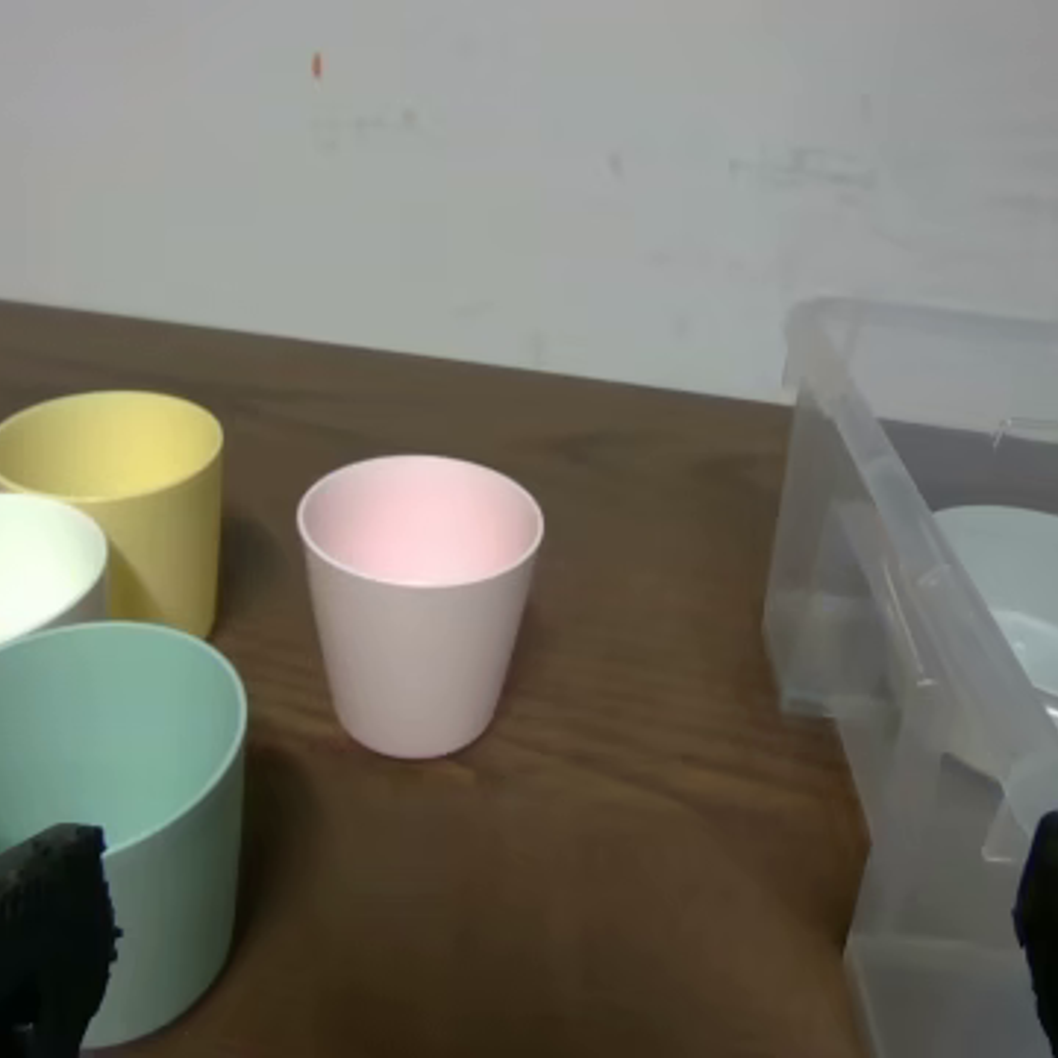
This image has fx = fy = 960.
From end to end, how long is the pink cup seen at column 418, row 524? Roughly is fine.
The overall length of the pink cup seen at column 418, row 524 works out to 10 centimetres.
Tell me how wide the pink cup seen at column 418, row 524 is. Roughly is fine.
For the pink cup seen at column 418, row 524, the width is 7 centimetres.
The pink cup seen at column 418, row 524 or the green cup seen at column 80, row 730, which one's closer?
The green cup seen at column 80, row 730 and the pink cup seen at column 418, row 524 differ in depth, and the closer of them is the green cup.
